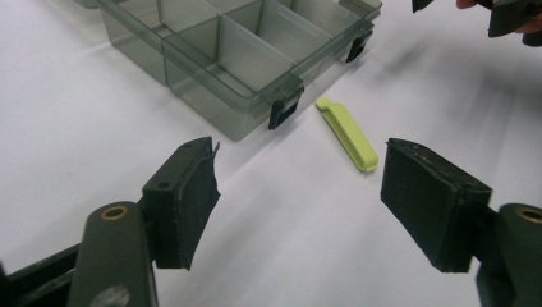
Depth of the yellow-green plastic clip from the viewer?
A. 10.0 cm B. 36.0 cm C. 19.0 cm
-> C.
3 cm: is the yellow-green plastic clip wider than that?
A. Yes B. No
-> B.
